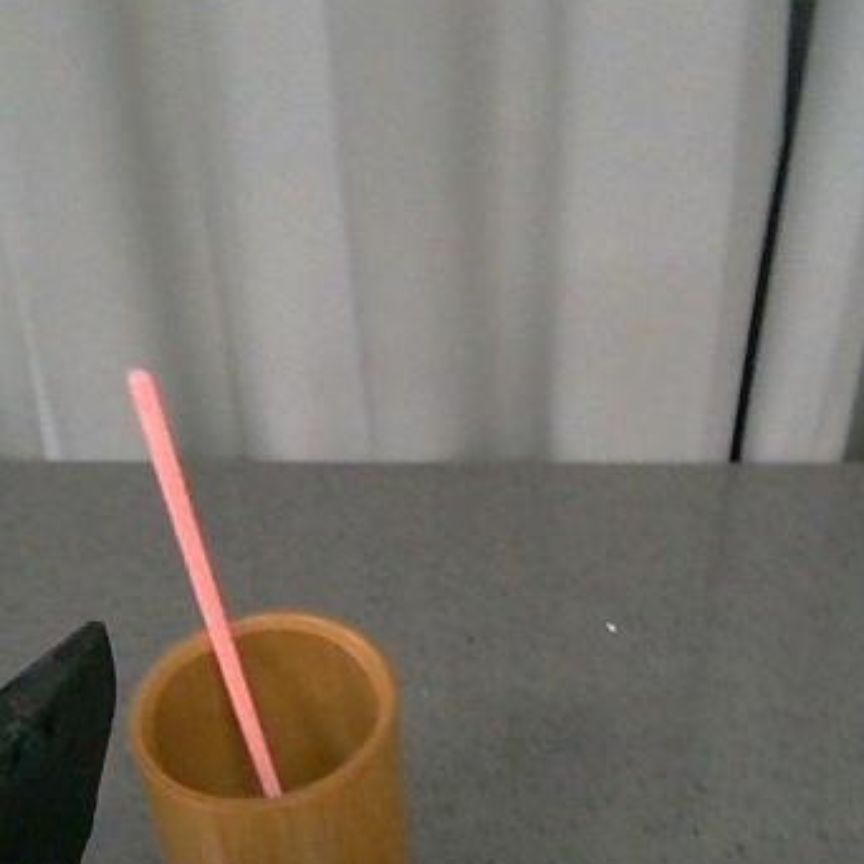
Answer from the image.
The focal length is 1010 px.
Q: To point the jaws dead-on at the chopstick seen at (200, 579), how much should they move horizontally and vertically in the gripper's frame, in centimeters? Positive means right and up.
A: -7.7, -12.5
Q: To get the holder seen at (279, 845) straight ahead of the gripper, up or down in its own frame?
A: down
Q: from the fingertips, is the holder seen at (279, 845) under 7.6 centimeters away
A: no
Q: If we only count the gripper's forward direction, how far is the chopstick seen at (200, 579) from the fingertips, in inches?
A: 6.6
